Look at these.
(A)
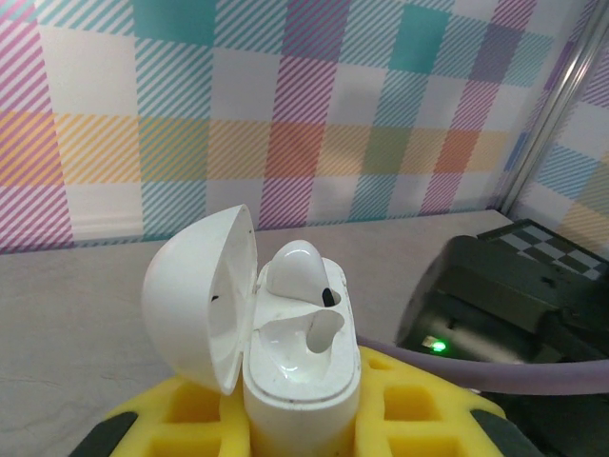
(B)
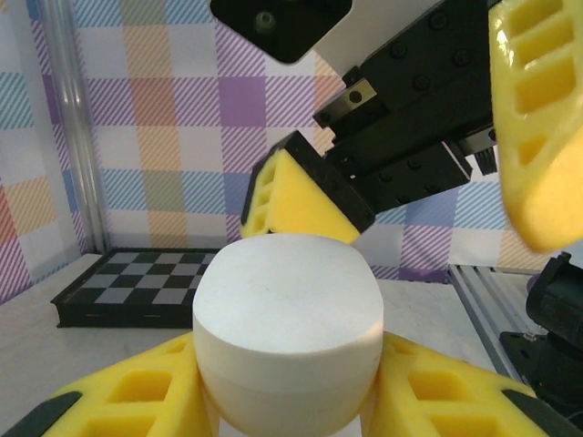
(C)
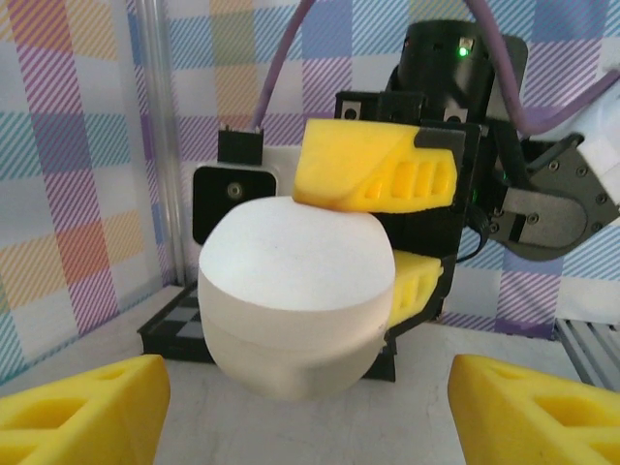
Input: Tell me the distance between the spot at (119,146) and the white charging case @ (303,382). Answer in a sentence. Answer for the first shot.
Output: The distance of the spot at (119,146) from the white charging case @ (303,382) is about 0.475 m.
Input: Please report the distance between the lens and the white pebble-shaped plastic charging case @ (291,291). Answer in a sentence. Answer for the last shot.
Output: Judging by eye, the white pebble-shaped plastic charging case @ (291,291) is 0.066 m from the camera.
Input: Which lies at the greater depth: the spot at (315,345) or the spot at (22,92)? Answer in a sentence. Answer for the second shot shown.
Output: Looking at the spot at (315,345) and the spot at (22,92), the one further back is the spot at (22,92).
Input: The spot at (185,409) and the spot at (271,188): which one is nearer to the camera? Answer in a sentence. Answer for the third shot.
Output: Of the two, the spot at (185,409) and the spot at (271,188), the one nearest the camera is the spot at (271,188).
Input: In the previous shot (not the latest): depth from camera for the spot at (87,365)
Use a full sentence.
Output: The distance from the camera to the spot at (87,365) comes out to 0.428 m.
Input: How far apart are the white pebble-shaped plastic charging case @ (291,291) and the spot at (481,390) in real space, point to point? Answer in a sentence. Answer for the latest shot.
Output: The Euclidean distance from the white pebble-shaped plastic charging case @ (291,291) to the spot at (481,390) measures 0.044 m.
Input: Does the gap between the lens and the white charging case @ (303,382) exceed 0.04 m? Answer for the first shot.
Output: Yes
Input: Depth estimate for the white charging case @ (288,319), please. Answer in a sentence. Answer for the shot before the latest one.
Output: The range from the camera to the white charging case @ (288,319) is 0.063 m.
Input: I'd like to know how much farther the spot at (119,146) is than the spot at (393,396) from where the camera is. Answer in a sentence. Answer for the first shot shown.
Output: The camera's distance to the spot at (119,146) is greater than its distance to the spot at (393,396) by 0.392 m.
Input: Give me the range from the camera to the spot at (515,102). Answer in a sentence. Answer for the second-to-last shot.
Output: The range from the camera to the spot at (515,102) is 0.075 m.
